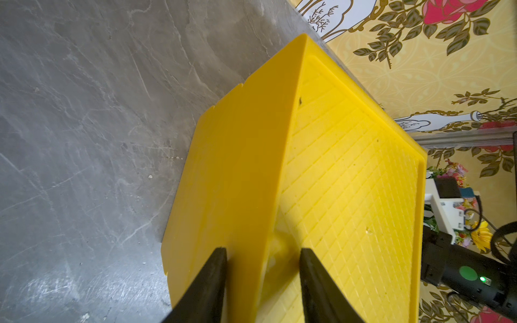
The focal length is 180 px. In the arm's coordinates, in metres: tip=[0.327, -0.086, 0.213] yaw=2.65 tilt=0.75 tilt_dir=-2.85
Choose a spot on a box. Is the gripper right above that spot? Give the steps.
Box: at (350, 182)
Where the gripper would land: (259, 259)
Gap right in the picture ≈ 0.067 m
Gap up in the picture ≈ 0.035 m
Picture right, in the arm's axes = (cos(yaw), sin(yaw)) = (cos(2.65), sin(2.65)) = (-0.882, 0.472)
Picture up, in the arm's axes = (-sin(yaw), cos(yaw)) = (-0.472, -0.882)
Move = gap right · picture right + gap up · picture up = 0.067 · (-0.882, 0.472) + 0.035 · (-0.472, -0.882) = (-0.076, 0.001) m
New position = tip + move = (0.327, -0.086) + (-0.076, 0.001) = (0.251, -0.085) m
Length of the move = √((-0.076)² + 0.001²) = 0.076 m
Lined up (within 0.02 m)? 0.076 ≥ 0.02, so no
